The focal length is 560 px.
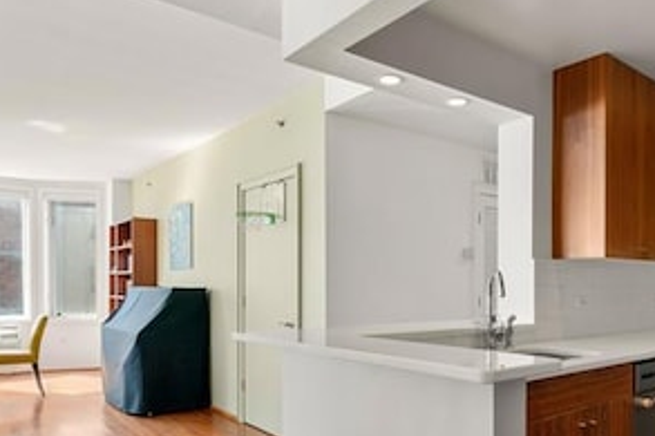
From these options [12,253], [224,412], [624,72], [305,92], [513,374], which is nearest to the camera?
[513,374]

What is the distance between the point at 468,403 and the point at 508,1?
1763 millimetres

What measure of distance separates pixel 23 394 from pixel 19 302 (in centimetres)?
214

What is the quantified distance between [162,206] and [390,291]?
4018mm

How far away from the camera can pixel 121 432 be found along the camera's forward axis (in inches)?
192

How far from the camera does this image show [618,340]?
114 inches

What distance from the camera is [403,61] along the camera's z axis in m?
2.56

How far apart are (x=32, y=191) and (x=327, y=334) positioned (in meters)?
7.56

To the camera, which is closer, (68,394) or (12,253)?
(68,394)

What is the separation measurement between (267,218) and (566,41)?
108 inches

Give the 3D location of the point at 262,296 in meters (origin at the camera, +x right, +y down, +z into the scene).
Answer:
(-0.50, 0.68, 4.84)

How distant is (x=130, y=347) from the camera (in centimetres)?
563

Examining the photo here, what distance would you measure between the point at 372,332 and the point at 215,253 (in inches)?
139

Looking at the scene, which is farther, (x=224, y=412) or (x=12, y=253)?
(x=12, y=253)

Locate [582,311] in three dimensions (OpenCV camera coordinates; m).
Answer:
(1.58, 0.58, 3.20)

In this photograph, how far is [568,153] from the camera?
3049 mm

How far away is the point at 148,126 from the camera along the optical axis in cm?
572

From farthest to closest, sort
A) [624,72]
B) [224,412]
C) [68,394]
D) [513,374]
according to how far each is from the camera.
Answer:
[68,394] > [224,412] > [624,72] > [513,374]

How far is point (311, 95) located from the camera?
4355mm

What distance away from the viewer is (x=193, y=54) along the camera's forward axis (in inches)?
155

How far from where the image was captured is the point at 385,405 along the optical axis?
5.95 ft

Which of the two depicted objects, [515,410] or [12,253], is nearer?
[515,410]

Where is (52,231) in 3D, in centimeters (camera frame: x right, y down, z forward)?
(-375, 28, 883)
